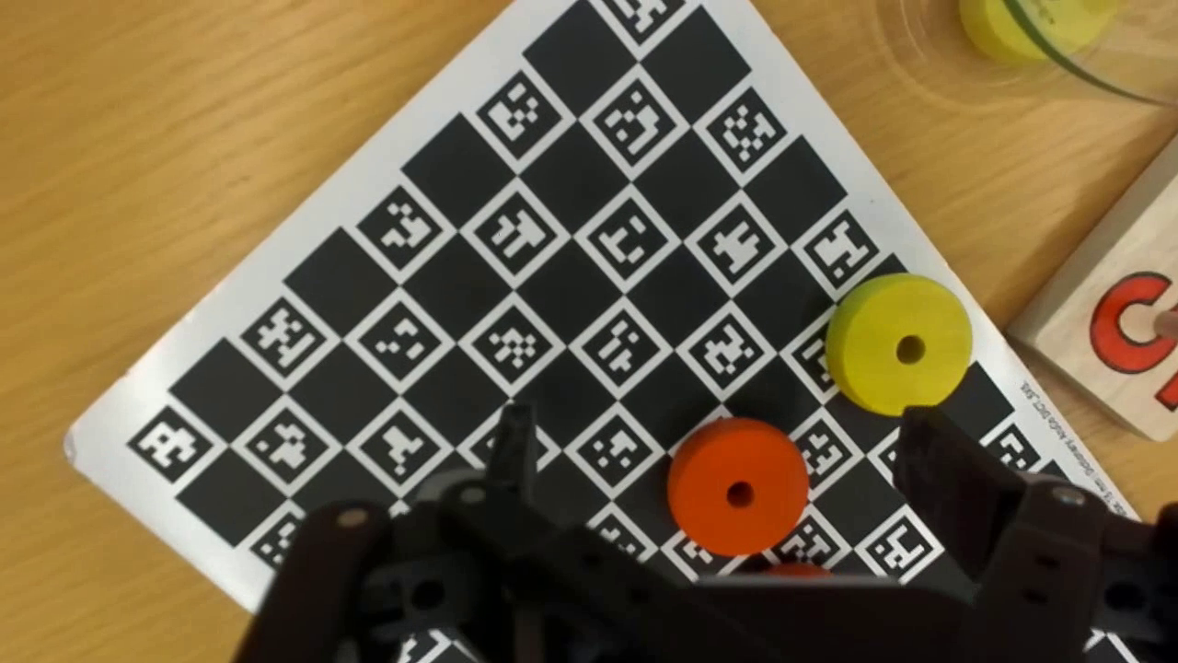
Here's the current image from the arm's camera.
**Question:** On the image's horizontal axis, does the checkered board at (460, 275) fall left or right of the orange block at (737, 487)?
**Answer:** left

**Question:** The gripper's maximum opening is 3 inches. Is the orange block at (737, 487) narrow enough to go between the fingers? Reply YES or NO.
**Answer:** YES

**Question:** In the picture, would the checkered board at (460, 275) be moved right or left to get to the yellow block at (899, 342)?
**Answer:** right

